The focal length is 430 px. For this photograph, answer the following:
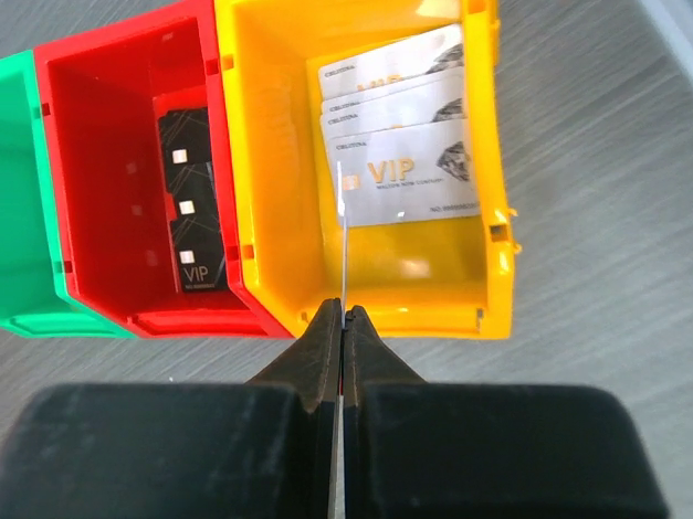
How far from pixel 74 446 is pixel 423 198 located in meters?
0.231

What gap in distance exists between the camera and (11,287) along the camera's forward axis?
32.3 centimetres

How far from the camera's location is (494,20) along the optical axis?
169mm

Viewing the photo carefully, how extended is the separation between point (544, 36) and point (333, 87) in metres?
0.118

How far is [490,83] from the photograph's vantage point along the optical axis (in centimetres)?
16.5

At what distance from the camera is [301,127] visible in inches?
9.95

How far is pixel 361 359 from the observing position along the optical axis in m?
0.093

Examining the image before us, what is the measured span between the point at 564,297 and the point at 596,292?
0.63 inches

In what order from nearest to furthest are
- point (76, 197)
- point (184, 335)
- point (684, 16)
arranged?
point (684, 16), point (76, 197), point (184, 335)

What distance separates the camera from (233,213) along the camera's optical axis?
0.206 meters

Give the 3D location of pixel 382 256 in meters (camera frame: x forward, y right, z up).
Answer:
(0.261, 0.022, 0.002)

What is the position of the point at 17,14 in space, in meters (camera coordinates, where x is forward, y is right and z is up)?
(0.352, -0.267, 0.199)

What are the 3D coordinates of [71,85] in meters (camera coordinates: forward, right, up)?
(0.248, -0.158, 0.100)

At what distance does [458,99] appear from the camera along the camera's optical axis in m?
0.236

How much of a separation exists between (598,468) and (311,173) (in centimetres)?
24.2

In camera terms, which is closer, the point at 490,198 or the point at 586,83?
the point at 490,198

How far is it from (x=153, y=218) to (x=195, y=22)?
0.140 m

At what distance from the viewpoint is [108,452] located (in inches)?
1.24

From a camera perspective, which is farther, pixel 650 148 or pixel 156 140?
pixel 156 140

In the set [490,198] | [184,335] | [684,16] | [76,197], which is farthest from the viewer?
[184,335]

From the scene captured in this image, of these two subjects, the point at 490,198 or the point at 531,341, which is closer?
the point at 490,198

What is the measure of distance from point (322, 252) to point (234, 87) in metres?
0.109

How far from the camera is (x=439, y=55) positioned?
0.236 m
